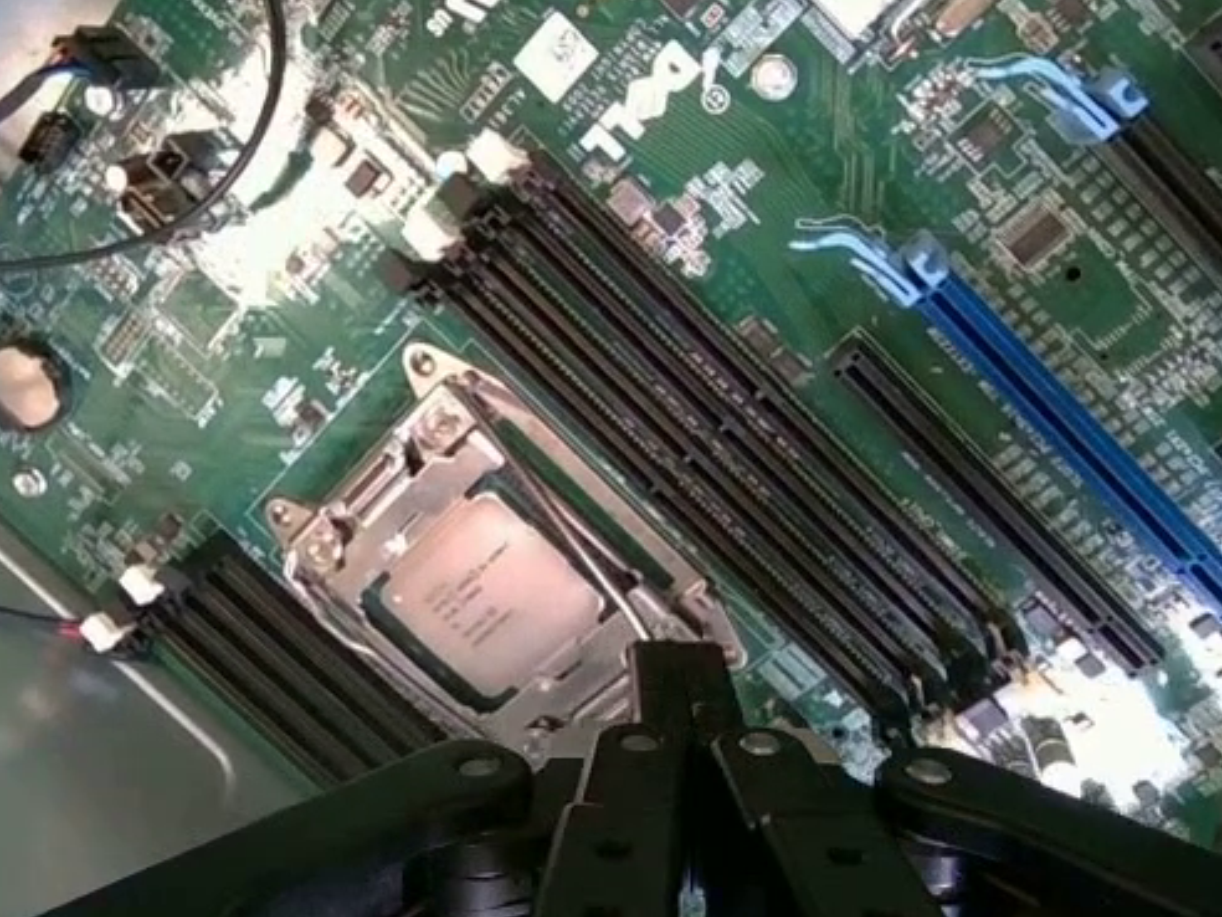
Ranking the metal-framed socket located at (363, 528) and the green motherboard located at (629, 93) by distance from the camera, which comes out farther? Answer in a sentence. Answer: Between the metal-framed socket located at (363, 528) and the green motherboard located at (629, 93), the more distant from the lens is the metal-framed socket.
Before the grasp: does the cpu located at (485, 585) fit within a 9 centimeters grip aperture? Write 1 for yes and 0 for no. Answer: 1
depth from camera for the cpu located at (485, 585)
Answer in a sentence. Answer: The camera sees the cpu located at (485, 585) at a depth of 22.0 centimeters.
